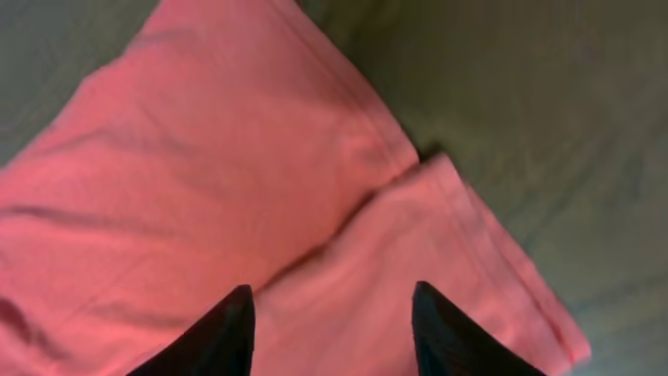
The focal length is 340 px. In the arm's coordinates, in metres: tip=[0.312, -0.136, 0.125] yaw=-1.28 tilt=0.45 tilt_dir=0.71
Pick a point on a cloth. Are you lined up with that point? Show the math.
Cloth: at (216, 150)
Going straight down, the gripper lands at: (371, 235)
Error right in the picture ≈ -0.112 m
Error up in the picture ≈ 0.058 m
Picture right, in the arm's axes = (cos(yaw), sin(yaw)) = (cos(-1.28), sin(-1.28)) = (0.287, -0.958)
Picture up, in the arm's axes = (-sin(yaw), cos(yaw)) = (0.958, 0.287)
Move = error right × picture right + error up × picture up = -0.112 × (0.287, -0.958) + 0.058 × (0.958, 0.287) = (0.023, 0.124) m
New position = tip + move = (0.312, -0.136) + (0.023, 0.124) = (0.335, -0.012) m
Length of the move = √(0.023² + 0.124²) = 0.126 m
Lined up (within 0.02 m)? 0.126 ≥ 0.02, so no
